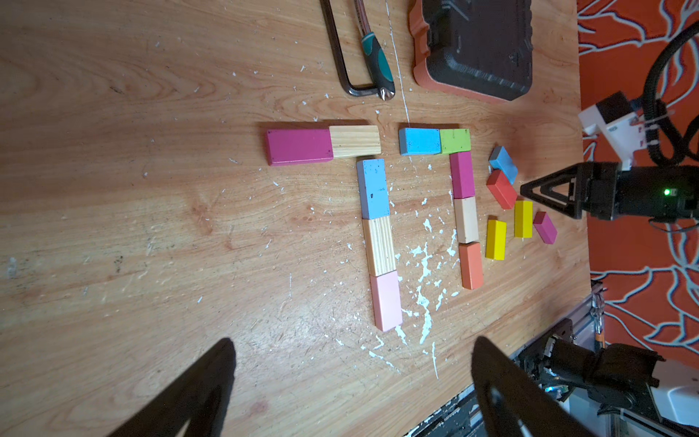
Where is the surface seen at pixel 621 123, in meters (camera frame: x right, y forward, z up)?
(0.349, 0.317, 0.107)

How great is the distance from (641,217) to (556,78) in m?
0.367

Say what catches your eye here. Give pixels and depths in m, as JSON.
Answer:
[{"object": "magenta top block", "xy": [299, 147], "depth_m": 0.225}]

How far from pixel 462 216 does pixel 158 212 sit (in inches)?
13.38

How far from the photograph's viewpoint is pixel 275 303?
0.752 ft

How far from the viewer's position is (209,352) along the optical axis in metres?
0.083

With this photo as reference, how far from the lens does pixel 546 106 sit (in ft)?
1.587

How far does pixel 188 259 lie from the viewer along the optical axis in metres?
0.196

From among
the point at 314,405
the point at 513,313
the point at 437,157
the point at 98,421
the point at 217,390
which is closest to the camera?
the point at 217,390

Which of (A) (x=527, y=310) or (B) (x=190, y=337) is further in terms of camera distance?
(A) (x=527, y=310)

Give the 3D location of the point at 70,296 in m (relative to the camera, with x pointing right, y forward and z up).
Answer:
(-0.190, 0.164, -0.054)

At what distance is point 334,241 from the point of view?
25.9 centimetres

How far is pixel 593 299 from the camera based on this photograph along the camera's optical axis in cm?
59.9

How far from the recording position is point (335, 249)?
0.850 feet

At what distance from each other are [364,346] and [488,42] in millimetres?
371

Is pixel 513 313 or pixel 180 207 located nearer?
pixel 180 207

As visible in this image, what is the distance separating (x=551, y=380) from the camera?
460 mm

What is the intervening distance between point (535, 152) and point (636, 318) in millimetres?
508
